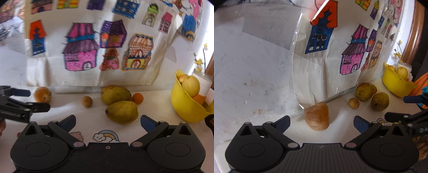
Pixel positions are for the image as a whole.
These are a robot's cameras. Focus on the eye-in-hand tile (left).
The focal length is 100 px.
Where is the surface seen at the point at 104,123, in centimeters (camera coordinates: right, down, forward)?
(-0.7, 7.2, 22.0)

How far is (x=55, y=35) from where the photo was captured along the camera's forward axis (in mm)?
157

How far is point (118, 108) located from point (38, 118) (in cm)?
18.6

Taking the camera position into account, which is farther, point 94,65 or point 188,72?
point 188,72

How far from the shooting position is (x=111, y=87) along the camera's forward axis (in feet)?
0.789

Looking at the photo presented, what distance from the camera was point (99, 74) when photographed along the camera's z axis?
237 millimetres

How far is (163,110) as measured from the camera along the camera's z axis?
27.6 centimetres

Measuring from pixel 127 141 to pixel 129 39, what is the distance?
0.225 metres

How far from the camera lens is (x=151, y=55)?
24.1 cm

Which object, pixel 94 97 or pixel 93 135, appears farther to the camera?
pixel 94 97

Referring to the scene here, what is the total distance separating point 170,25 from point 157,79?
0.191m

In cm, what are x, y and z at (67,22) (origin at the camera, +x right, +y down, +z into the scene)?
(-7.7, -13.2, 14.5)

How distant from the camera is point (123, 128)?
0.717 ft

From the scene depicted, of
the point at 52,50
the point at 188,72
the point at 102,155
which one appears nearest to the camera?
the point at 102,155

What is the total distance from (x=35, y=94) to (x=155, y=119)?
31.2cm

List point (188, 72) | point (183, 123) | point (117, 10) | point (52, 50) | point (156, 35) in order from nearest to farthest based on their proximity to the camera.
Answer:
point (183, 123), point (117, 10), point (52, 50), point (156, 35), point (188, 72)

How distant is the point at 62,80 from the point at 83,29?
12.6 cm

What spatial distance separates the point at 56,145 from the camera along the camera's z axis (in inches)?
1.98

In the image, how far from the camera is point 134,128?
0.721ft

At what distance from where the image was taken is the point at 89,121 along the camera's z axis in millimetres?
217

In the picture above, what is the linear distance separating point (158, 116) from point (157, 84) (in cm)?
12.8

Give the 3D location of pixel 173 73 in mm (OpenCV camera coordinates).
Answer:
(247, -69, 315)
